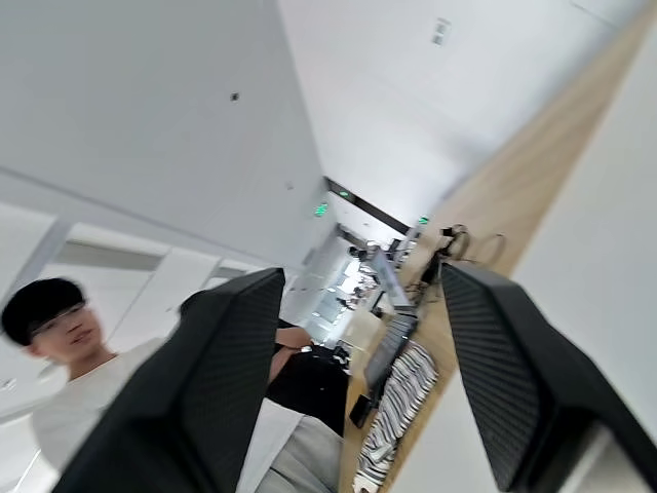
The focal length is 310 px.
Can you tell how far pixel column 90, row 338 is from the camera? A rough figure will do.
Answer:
85 cm
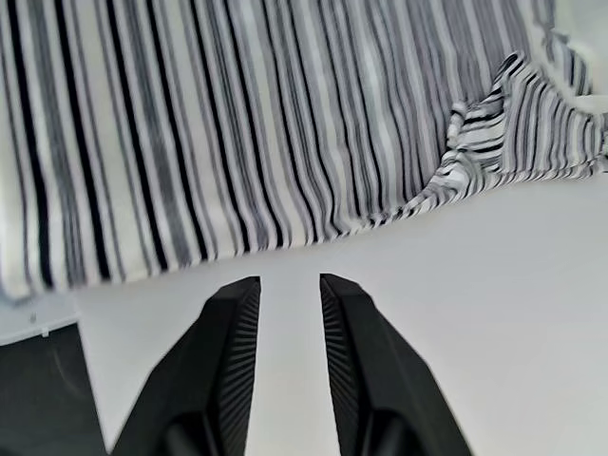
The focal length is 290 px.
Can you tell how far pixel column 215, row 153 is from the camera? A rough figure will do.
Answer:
14 cm
